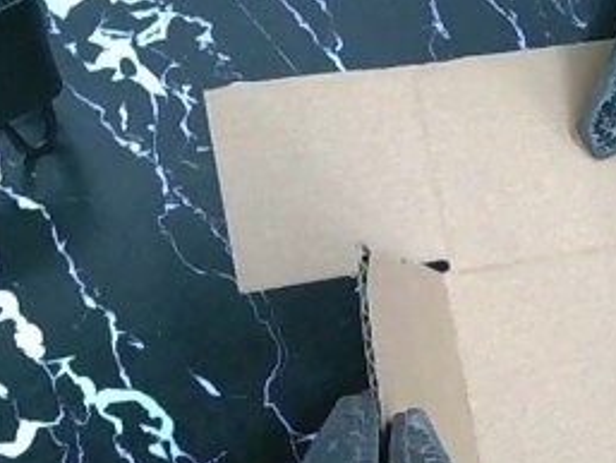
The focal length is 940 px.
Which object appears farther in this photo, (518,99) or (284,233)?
(518,99)

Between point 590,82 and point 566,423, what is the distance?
104 millimetres

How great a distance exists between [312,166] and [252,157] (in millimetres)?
16

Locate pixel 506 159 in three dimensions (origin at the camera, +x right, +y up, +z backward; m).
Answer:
(0.059, 0.021, -0.273)

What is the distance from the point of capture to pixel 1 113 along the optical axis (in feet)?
1.053

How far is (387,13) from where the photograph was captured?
399 millimetres

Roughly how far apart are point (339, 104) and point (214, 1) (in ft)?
0.504

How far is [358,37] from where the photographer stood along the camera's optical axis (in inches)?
15.40

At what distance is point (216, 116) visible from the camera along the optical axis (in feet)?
0.824

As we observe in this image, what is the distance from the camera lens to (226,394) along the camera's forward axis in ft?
1.033

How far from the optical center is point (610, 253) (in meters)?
0.284

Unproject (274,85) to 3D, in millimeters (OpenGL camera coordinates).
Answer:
(-8, 38, -255)

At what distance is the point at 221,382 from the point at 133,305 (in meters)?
0.041

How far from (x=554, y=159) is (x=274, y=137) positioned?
8.6cm

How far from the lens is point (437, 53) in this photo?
39.2 cm

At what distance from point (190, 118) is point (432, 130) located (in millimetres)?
128

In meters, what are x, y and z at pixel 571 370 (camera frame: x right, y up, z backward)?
(0.082, -0.043, -0.280)

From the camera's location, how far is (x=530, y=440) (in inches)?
10.85

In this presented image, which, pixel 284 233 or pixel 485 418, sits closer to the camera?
pixel 284 233

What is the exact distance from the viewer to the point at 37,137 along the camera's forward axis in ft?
1.168
